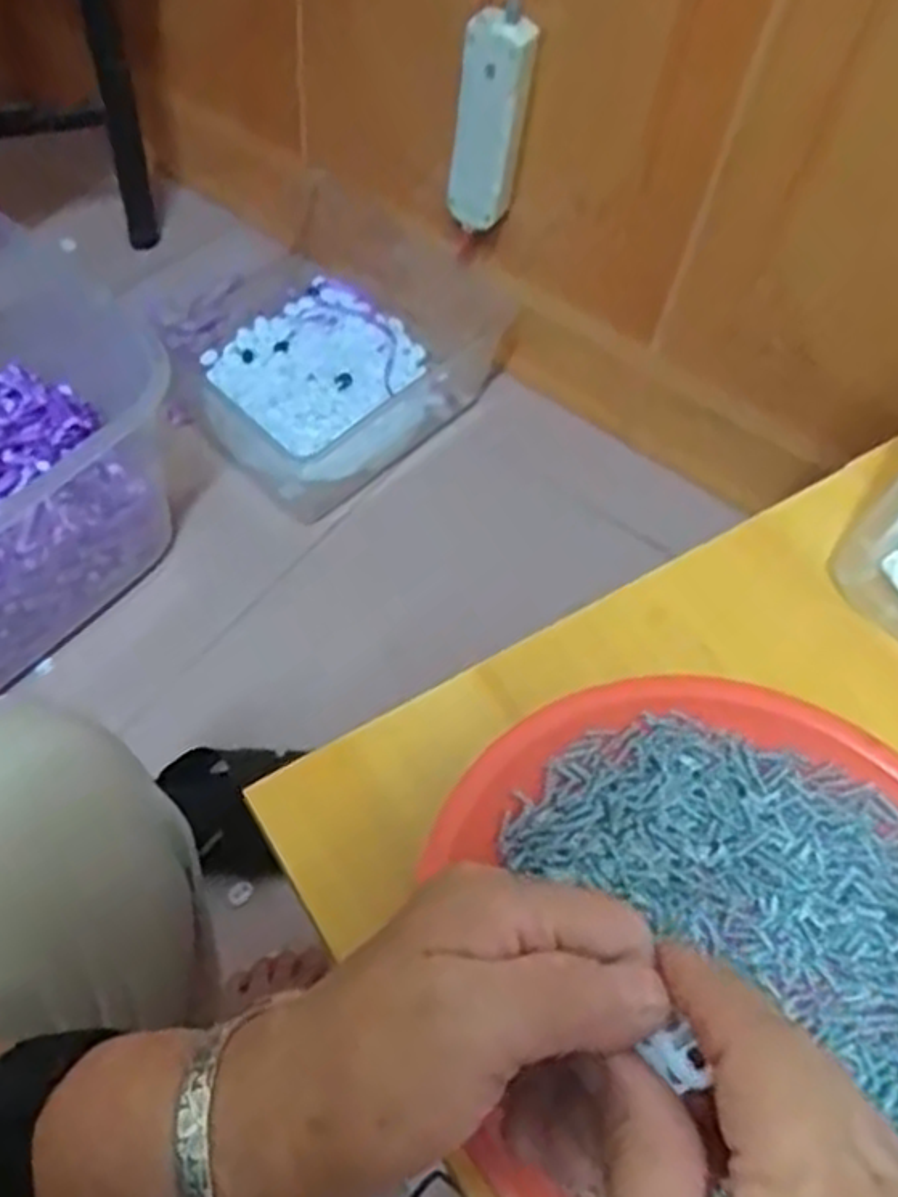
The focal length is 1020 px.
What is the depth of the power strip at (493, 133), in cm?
90.3
